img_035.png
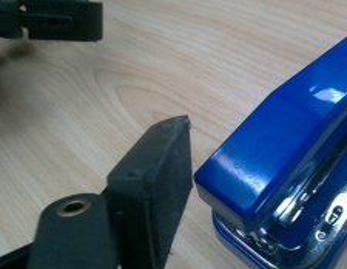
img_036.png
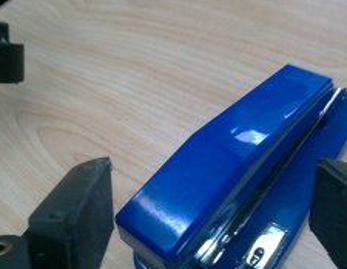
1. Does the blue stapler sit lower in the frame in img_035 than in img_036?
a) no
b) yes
a
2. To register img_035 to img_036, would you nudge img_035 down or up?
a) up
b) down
b
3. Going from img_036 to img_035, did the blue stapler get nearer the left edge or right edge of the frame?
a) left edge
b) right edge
b
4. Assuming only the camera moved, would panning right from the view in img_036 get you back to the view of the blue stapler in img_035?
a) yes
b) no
b
